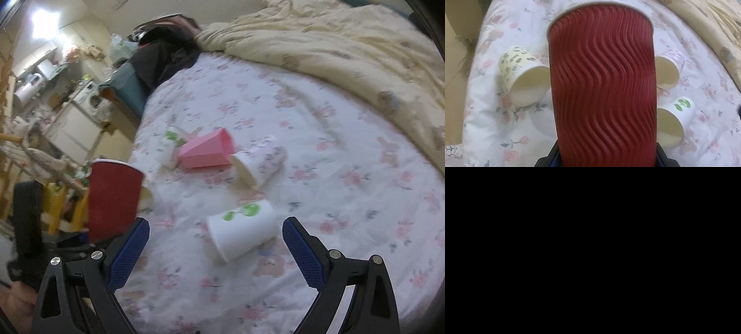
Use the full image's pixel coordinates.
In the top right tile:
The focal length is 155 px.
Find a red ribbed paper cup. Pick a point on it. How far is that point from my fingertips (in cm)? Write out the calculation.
Where the fingertips would meet: pixel (606, 144), depth ≈ 13.1 cm
Red ribbed paper cup: pixel (604, 104), depth ≈ 7.7 cm
Forward = object depth − fingertip depth = 7.7 − 13.1 = -5.4 cm
Right of the fingertips ≈ -0.1 cm
Down from the fingertips ≈ -3.5 cm
Straight-line distance = √(forward² + right² + down²) = √((-5.4)² + (-0.1)² + (-3.5)²) = 6.4 cm
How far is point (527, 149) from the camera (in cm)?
18.3
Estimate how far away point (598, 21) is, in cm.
7.5
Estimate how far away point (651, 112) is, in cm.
8.8
